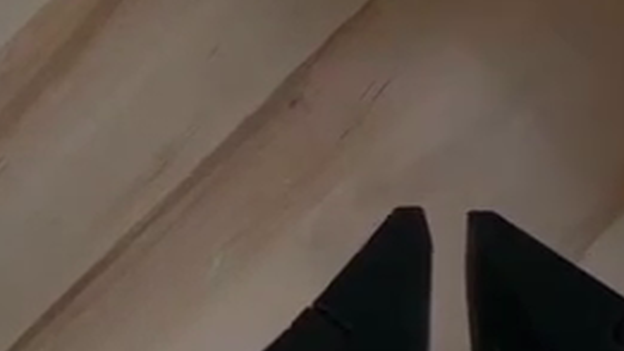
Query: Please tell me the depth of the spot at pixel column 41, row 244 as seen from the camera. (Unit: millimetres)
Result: 334 millimetres
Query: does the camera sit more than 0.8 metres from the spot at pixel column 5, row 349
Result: No
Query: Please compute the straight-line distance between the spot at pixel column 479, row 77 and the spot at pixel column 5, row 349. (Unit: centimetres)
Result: 22.8 centimetres
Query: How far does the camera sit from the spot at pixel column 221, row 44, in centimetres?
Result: 32.9 centimetres
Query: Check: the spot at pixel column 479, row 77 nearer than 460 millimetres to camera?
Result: Yes
